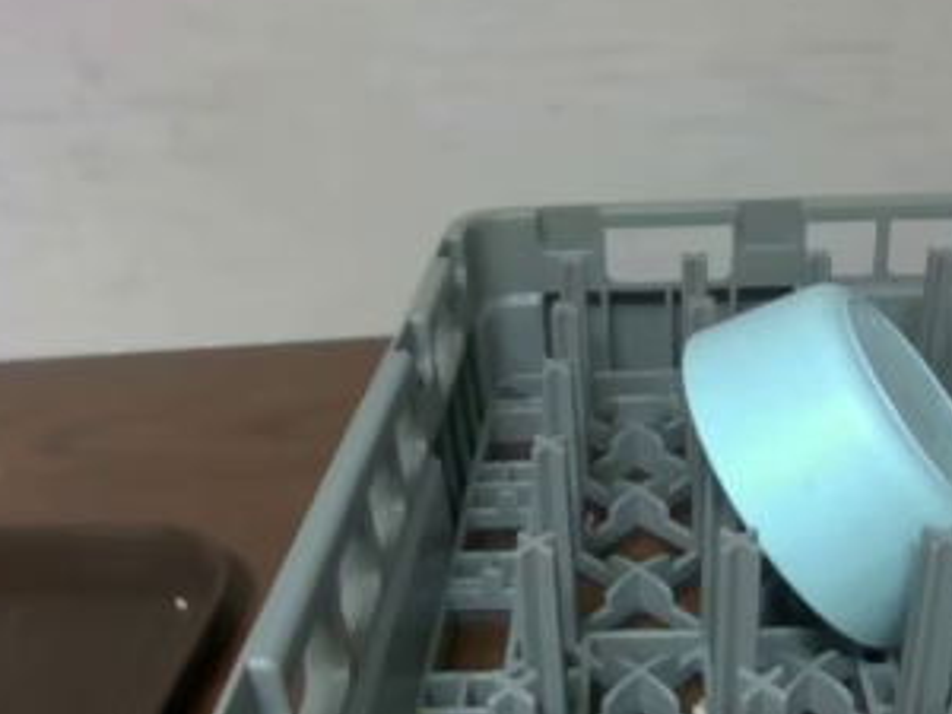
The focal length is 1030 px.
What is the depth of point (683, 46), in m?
0.537
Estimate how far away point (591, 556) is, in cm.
38.1
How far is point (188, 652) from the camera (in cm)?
36.5
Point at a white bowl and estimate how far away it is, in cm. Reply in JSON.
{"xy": [842, 445], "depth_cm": 28.1}
